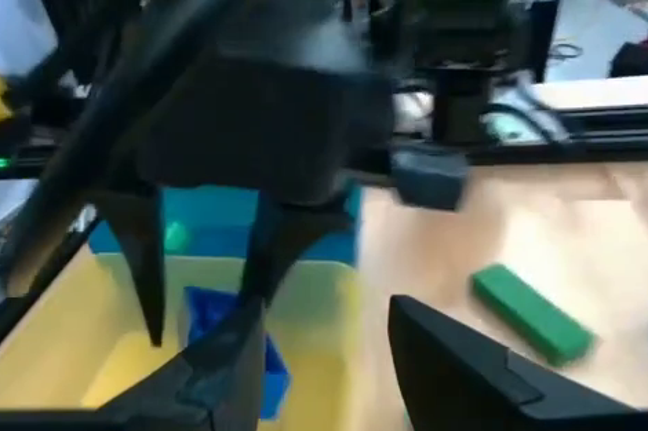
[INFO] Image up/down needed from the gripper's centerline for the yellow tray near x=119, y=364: down
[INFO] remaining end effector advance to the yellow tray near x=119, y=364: 164 mm
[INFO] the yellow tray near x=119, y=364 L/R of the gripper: left
